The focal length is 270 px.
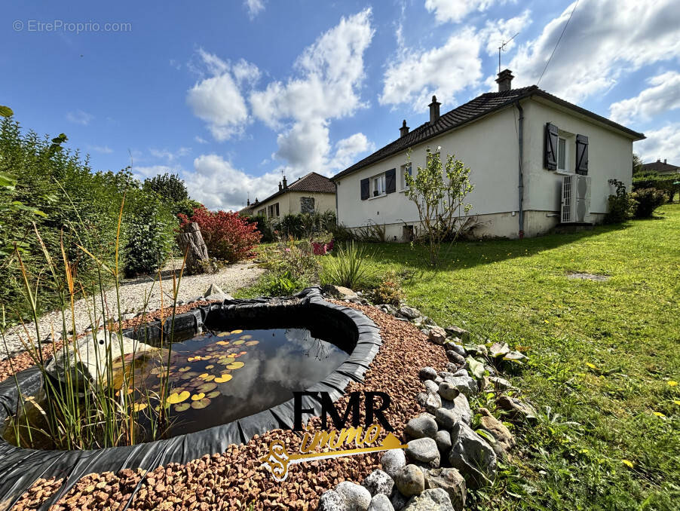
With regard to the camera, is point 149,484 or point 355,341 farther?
point 355,341

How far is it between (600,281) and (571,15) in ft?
18.6

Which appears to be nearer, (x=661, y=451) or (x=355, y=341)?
(x=661, y=451)

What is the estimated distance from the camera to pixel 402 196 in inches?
393

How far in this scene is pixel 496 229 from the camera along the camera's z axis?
7660 millimetres

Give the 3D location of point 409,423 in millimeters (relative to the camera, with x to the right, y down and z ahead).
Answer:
(335, 806, 1285)

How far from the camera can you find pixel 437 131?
866 centimetres

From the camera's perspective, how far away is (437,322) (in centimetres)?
283

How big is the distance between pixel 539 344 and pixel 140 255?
7.45 metres

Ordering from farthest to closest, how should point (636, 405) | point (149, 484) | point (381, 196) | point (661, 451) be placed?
point (381, 196)
point (636, 405)
point (661, 451)
point (149, 484)

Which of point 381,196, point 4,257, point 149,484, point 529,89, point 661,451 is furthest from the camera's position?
point 381,196

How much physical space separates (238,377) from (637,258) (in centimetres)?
626

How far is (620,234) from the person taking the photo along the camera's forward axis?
256 inches

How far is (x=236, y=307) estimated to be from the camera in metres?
3.25

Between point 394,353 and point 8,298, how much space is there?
14.3ft

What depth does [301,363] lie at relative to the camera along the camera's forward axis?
2322mm

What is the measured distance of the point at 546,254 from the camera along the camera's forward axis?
17.3 ft

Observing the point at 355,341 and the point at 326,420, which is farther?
the point at 355,341

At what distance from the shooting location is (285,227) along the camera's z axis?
55.4 feet

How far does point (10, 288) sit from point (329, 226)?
11.0 m

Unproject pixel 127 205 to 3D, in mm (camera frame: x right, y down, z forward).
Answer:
(-4761, -1125, 6004)

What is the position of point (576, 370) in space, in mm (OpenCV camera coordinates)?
(1652, 804, 1871)

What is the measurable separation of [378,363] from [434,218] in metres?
7.68
